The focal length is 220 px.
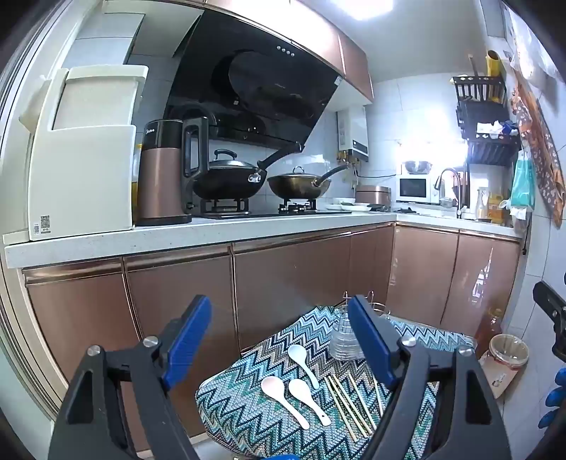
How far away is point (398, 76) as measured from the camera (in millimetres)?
1475

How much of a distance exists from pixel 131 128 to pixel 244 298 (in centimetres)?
50.2

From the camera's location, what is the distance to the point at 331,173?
2.836 feet

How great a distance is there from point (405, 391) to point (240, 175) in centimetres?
73.4

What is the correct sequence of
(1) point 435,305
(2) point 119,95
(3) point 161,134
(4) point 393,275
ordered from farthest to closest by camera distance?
(4) point 393,275 → (1) point 435,305 → (3) point 161,134 → (2) point 119,95

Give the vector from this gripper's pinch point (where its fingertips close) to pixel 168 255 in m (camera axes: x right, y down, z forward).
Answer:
(-0.236, 0.001, 0.287)

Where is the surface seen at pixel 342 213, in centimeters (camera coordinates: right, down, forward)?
(29.3, -11.7, 98.7)

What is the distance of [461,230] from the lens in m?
0.956

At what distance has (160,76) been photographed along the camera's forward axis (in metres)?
0.724

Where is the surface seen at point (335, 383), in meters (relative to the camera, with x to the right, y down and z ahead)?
(0.126, 0.330, 0.403)

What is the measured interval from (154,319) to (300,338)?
0.409 meters

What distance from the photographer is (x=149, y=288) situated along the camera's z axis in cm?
39.4

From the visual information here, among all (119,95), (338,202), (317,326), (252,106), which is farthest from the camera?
(338,202)

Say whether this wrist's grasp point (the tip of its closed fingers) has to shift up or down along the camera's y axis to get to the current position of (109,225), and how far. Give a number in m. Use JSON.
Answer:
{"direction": "up", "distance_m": 0.060}

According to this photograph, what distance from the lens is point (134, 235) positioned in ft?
1.170

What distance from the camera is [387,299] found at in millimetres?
1385

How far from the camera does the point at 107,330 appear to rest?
0.324m

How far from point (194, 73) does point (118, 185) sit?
2.136 feet

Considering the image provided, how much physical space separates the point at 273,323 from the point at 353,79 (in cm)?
148.3

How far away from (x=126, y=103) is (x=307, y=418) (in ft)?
2.402

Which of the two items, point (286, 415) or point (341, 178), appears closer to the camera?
point (286, 415)

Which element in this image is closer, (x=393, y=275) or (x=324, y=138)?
(x=393, y=275)

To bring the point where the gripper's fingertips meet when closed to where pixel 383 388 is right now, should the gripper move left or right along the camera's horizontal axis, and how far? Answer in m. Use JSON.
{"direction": "right", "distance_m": 0.234}

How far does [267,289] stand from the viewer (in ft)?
2.035

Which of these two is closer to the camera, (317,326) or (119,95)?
(119,95)

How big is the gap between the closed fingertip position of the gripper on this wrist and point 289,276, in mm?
548

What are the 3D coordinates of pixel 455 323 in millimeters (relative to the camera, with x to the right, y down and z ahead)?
(1135, 551, 987)
